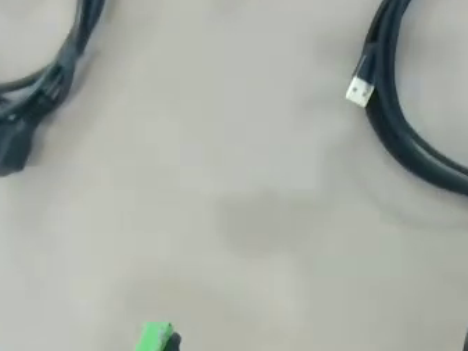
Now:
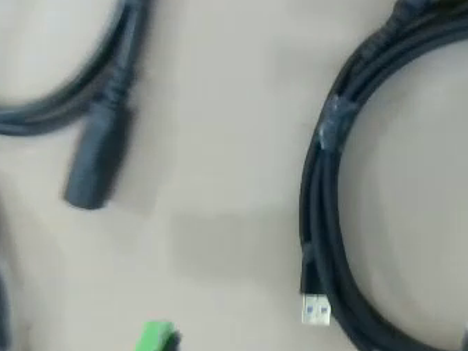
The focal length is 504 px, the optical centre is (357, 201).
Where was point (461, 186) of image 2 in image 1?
out of view
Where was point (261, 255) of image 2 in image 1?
[328, 48]
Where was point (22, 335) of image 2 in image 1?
[87, 62]
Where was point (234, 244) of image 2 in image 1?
[312, 34]
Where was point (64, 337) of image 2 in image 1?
[128, 72]
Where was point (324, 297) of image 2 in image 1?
[369, 84]
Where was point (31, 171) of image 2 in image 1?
out of view
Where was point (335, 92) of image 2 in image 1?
out of view
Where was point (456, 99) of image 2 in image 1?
out of view
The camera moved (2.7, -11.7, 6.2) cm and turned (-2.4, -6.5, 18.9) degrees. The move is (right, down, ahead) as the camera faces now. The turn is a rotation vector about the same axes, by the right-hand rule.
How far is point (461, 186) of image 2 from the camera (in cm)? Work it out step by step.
In image 1: out of view, so can't triangulate
Estimated depth ≈ 20.5 cm
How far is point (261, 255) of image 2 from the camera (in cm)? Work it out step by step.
In image 1: (328, 48)
Lens distortion: too large to triangulate
Estimated depth ≈ 21.3 cm
